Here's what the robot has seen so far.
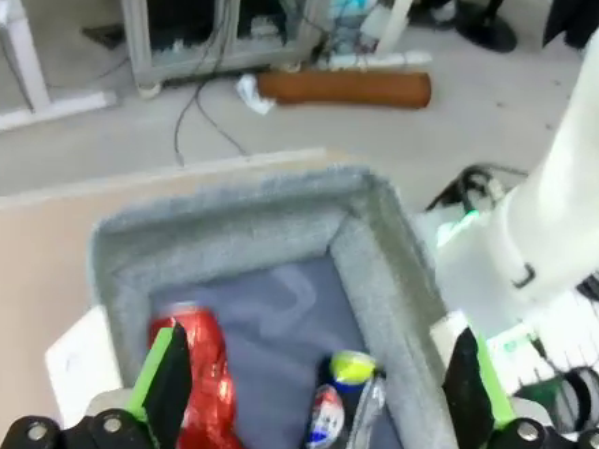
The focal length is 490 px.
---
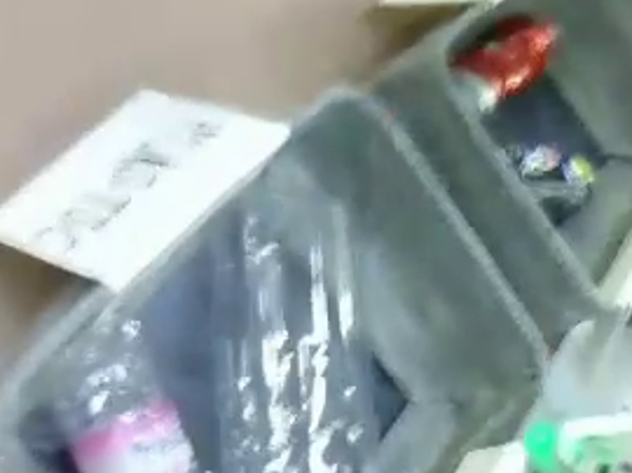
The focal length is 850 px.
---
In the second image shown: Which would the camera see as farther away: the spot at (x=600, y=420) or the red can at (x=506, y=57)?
the spot at (x=600, y=420)
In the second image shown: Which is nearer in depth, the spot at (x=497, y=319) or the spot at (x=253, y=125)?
the spot at (x=253, y=125)
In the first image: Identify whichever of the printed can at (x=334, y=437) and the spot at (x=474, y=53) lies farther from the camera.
the spot at (x=474, y=53)
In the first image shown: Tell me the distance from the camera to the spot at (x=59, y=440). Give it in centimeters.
8.8 centimetres
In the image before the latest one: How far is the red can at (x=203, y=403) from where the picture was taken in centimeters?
31.0 centimetres
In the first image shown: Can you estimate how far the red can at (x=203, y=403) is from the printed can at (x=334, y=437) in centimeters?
9.2 centimetres
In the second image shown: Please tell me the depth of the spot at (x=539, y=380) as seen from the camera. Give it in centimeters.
49.0 centimetres
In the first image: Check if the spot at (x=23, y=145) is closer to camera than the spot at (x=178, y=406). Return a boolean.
false
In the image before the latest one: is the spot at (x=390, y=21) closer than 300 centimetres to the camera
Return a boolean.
true
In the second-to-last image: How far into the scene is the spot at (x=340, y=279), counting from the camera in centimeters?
41.7 centimetres
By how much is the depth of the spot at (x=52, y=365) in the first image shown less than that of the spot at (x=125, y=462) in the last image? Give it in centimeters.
5.6 centimetres
